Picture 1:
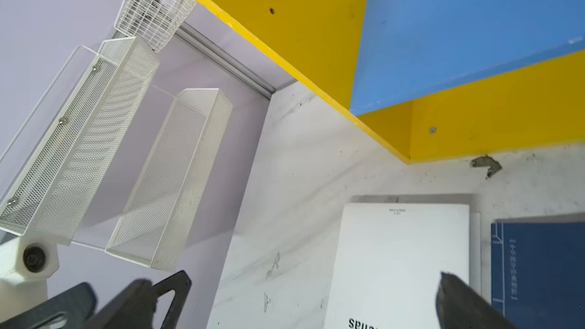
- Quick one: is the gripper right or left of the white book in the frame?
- left
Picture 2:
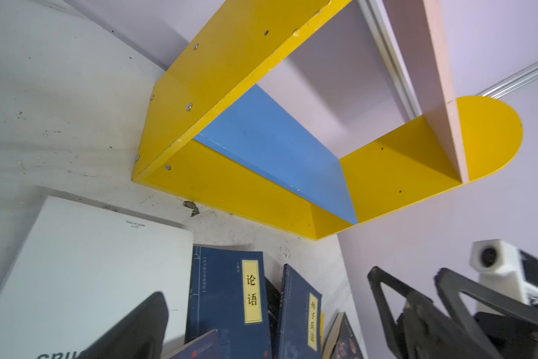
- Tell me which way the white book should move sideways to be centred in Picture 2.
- right
